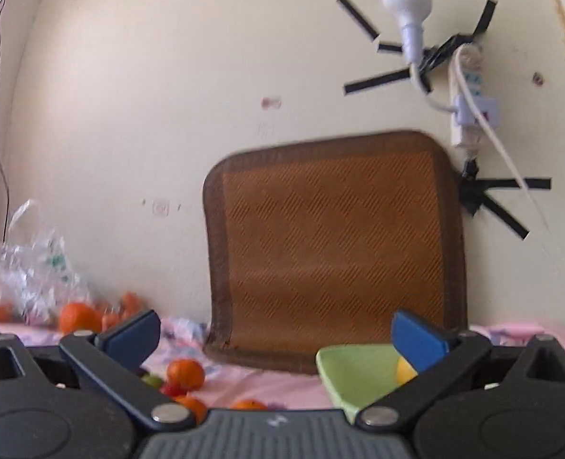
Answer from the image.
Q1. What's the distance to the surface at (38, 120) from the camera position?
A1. Roughly 70.0 cm

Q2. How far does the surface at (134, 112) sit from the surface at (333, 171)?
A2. Roughly 40.4 cm

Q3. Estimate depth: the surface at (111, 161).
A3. Roughly 63.6 cm

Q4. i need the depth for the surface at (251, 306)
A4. Roughly 54.2 cm

